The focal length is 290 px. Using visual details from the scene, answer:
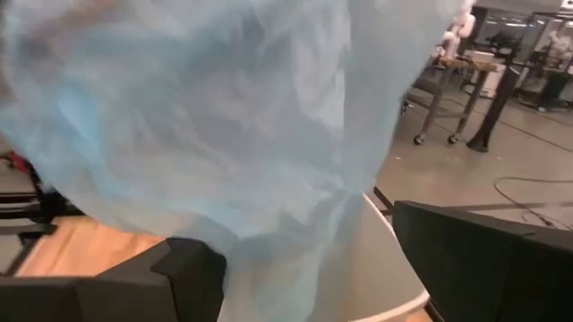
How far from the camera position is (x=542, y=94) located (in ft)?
15.695

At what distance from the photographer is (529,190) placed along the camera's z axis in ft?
9.338

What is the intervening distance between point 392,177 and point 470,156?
4.529 ft

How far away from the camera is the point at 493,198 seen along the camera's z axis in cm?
261.3

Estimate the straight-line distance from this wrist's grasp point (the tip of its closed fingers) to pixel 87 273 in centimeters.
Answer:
58.7

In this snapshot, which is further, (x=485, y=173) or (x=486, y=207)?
(x=485, y=173)

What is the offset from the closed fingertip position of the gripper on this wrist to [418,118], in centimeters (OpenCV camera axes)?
(196.5, -69.2, 426.0)

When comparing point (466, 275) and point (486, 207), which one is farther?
point (486, 207)

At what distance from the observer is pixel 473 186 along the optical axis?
2.754 metres

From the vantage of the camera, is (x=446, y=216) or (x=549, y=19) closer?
(x=446, y=216)

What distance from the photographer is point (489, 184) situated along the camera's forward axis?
9.305 ft

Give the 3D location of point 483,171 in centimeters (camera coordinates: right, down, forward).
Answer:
(210.7, 9.0, 308.9)

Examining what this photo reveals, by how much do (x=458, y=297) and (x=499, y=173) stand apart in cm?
378.6

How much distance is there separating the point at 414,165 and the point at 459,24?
1512 mm

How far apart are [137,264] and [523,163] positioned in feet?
14.390

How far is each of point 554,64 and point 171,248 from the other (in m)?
6.326

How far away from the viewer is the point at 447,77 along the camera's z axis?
3.240 m

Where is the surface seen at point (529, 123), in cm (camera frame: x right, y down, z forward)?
(400.3, -64.8, 474.9)

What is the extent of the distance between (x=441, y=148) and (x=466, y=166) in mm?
440

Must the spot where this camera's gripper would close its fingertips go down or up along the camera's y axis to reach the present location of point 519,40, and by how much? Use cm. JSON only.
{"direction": "up", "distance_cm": 193.7}

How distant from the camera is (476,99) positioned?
354.8cm

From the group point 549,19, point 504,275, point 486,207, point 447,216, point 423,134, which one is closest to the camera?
point 504,275

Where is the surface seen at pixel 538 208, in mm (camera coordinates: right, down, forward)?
(2219, 407, 2539)

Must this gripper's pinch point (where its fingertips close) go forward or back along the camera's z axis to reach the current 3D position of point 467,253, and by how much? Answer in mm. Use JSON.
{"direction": "back", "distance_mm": 40}

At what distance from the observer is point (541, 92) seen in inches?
188.20

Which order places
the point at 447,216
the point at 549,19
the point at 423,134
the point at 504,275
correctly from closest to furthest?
the point at 504,275
the point at 447,216
the point at 423,134
the point at 549,19

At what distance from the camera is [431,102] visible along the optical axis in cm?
343.3
